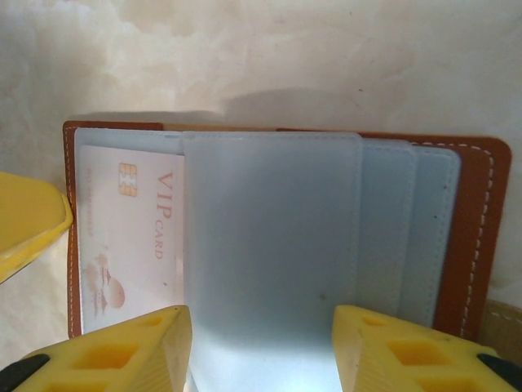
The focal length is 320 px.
Check whether the pale credit card at [131, 237] sits less than 0.032 m away from the jaw tips. Yes or no?
=> no
